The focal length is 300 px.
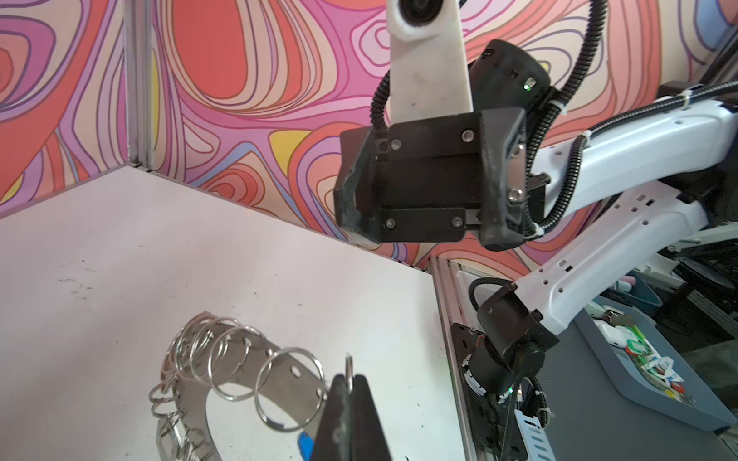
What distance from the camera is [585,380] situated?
0.58 metres

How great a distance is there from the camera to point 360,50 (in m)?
0.56

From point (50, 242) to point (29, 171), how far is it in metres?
0.16

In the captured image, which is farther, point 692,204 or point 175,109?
point 175,109

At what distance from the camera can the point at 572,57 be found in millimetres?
554

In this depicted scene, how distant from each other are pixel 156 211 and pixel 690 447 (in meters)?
0.98

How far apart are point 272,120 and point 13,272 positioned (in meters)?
0.46

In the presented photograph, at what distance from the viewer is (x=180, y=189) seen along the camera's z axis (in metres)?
0.62

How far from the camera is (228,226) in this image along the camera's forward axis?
0.58 m

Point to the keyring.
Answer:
(288, 381)

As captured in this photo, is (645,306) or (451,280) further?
(645,306)

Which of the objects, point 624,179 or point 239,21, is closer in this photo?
point 624,179

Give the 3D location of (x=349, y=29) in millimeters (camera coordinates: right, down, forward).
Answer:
(-37, -347, 549)

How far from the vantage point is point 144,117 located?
0.64 meters

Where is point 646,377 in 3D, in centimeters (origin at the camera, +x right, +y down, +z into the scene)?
(53.5, 26.7, 63.9)

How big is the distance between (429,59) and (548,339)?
0.37 m

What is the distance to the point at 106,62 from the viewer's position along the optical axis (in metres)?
0.54

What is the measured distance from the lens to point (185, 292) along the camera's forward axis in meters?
0.42
